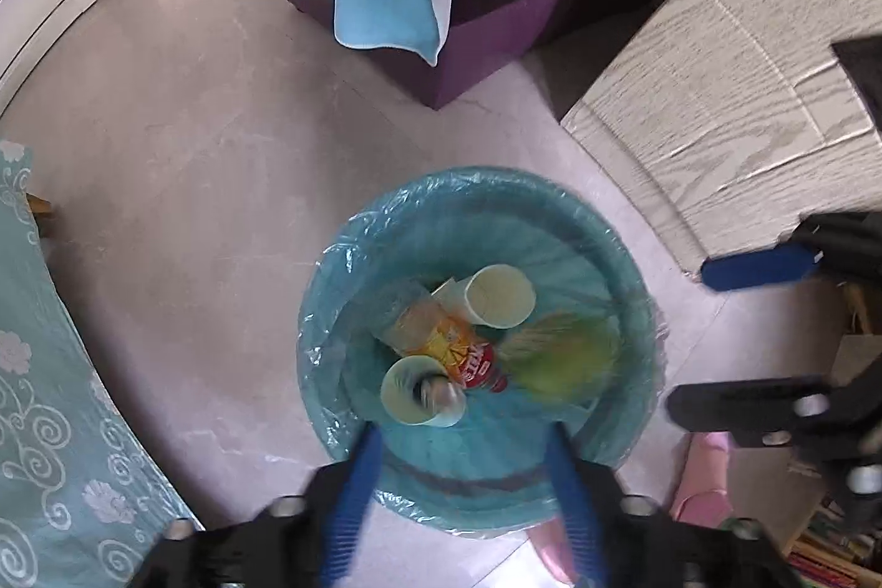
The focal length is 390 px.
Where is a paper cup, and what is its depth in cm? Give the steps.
Pixel: (498, 295)
Opposite edges: (453, 313), (531, 285)
Span in the image = √((531 - 453)² + (313 - 285)²) = 83 px
Real span ≈ 8.6 cm
Distance = focal length × real span / span in the image = 390 × 8.6 / 83 = 40.4 cm
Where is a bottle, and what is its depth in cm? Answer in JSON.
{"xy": [408, 318], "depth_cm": 36.7}
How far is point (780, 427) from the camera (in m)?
0.073
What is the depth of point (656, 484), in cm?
57.1
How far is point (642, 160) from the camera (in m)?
0.450
